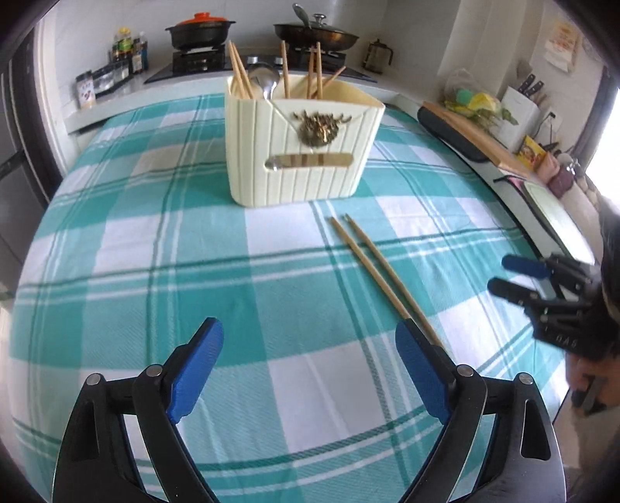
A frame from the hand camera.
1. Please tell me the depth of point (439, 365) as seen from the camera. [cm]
Approximately 7.3 centimeters
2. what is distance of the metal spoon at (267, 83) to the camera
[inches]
Approximately 9.2 inches
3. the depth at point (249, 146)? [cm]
Approximately 19.6 centimeters
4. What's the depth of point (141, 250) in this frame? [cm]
Approximately 20.2 centimeters
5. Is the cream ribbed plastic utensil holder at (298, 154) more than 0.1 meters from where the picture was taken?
Yes
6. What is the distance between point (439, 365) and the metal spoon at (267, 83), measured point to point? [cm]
Approximately 31.5 centimeters
